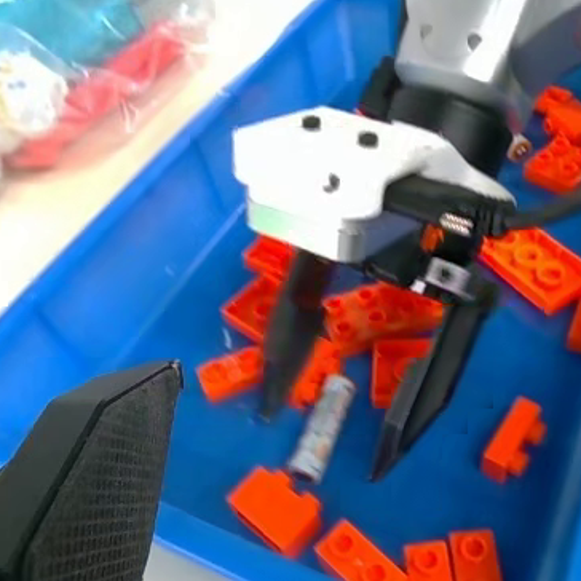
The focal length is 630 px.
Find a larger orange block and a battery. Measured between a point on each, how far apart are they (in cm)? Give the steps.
Larger orange block: pixel (284, 516), depth: about 22.0 cm
Battery: pixel (310, 460), depth: about 23.6 cm
Offset in the image plane: about 1.8 cm
Depth offset = 23.6 - 22.0 = 1.6 cm
Straight-line distance = sqrt(offset in the image plane^2 + depth offset^2) = sqrt(1.8^2 + 1.6^2) = 2.4 cm
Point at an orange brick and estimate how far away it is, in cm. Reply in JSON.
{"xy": [345, 551], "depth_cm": 21.0}
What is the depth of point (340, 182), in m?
0.17
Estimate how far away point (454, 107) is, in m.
0.21
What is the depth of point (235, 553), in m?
0.17
